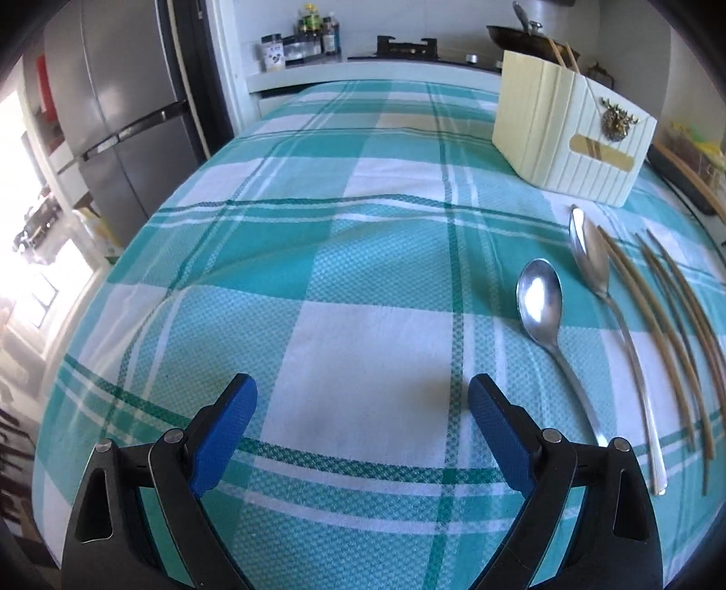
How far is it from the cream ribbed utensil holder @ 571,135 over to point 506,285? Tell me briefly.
17.0 cm

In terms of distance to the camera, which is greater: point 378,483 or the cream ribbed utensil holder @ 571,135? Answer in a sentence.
The cream ribbed utensil holder @ 571,135 sits farther back.

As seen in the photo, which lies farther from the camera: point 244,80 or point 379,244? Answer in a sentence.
It's point 244,80.

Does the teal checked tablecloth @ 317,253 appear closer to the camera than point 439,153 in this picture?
Yep

